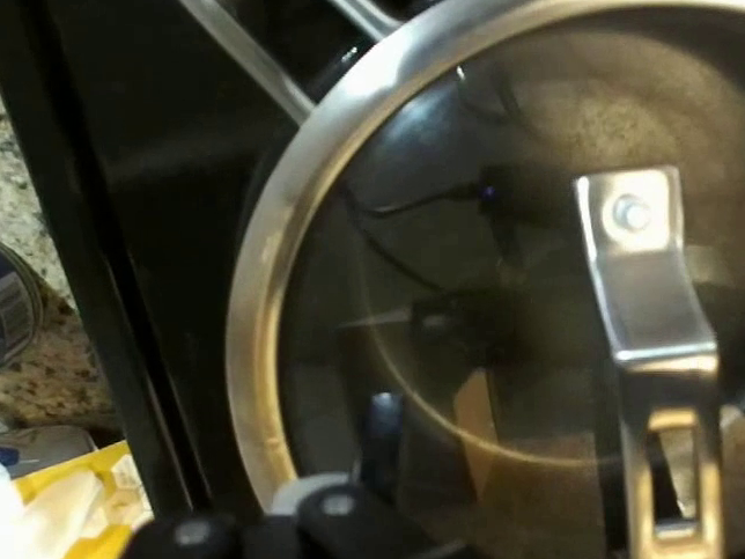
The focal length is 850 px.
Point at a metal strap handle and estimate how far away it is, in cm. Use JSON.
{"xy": [661, 336], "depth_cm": 14.9}
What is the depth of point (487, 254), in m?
0.253
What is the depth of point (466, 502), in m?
0.298
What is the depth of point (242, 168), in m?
0.294
